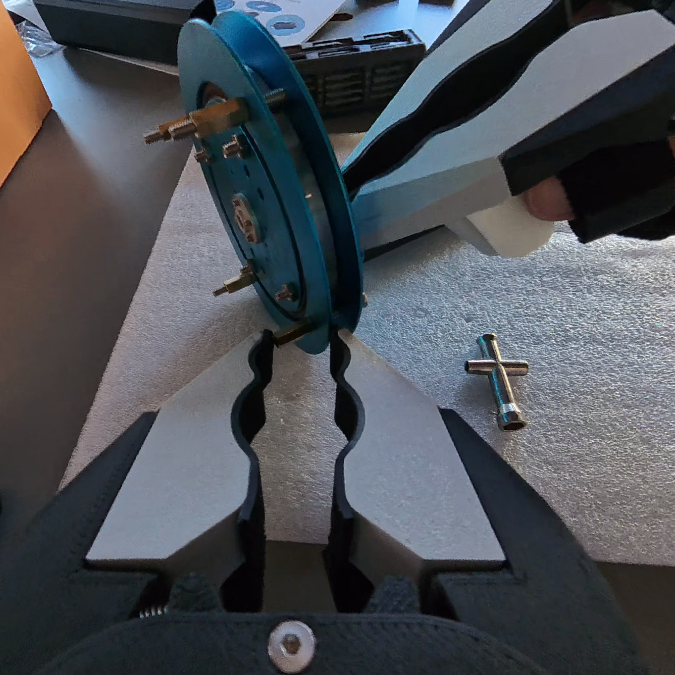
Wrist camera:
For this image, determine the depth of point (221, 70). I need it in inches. roughly 4.5 inches
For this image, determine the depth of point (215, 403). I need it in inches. roughly 3.7 inches
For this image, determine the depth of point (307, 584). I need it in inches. roughly 5.4 inches
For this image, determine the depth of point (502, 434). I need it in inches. roughly 6.7 inches
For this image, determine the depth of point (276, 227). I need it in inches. roughly 5.2 inches
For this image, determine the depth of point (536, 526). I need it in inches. roughly 2.7 inches
